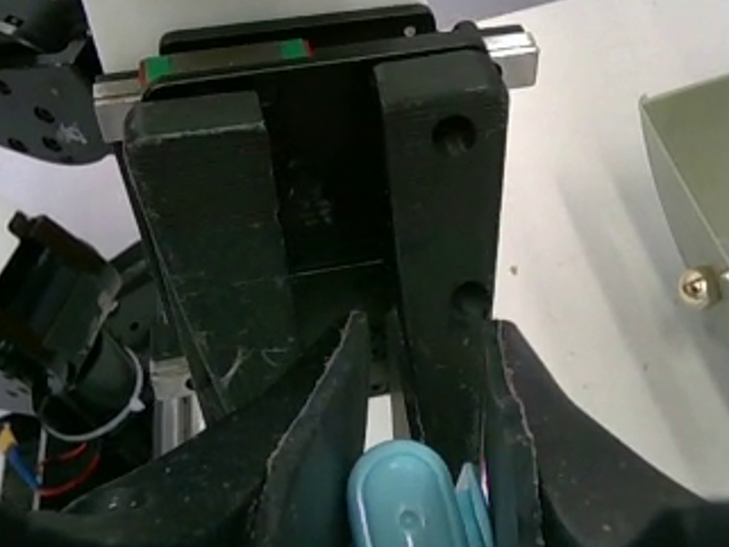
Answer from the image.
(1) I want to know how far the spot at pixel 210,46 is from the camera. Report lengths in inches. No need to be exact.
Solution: About 6 inches.
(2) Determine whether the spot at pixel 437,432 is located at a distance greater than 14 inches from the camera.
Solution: No.
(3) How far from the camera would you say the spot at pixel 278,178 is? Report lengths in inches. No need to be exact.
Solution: About 6 inches.
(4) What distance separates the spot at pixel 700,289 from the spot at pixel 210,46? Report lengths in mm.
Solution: About 356 millimeters.
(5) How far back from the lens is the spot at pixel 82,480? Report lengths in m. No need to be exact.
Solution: About 0.54 meters.
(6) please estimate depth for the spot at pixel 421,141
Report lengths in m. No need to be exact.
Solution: About 0.15 meters.
